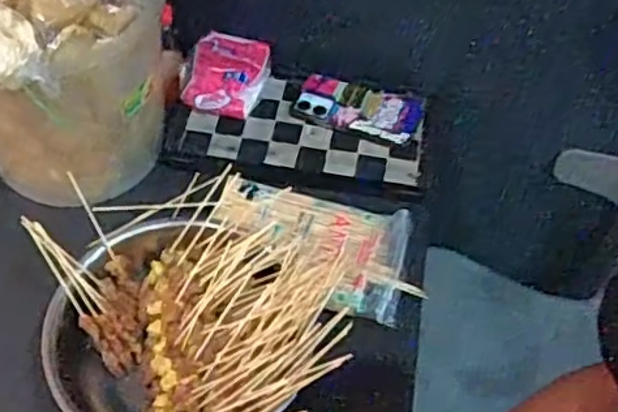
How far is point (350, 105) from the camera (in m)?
0.971
